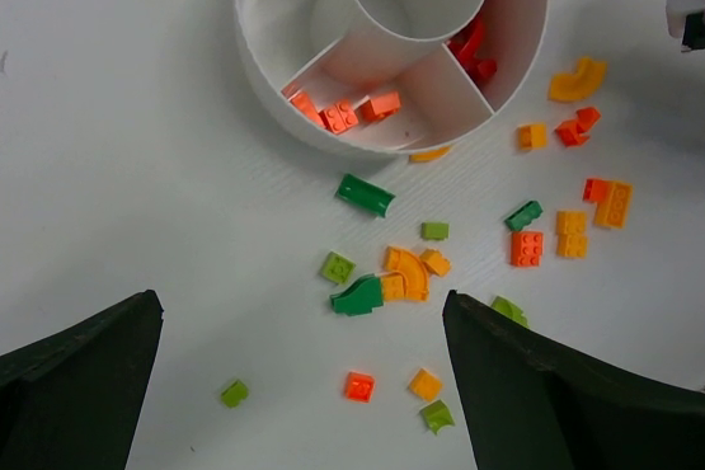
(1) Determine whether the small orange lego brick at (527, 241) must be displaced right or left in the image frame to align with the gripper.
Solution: Left
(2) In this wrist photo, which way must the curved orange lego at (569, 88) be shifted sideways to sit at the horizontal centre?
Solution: Left
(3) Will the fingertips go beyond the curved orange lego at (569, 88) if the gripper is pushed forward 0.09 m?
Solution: No
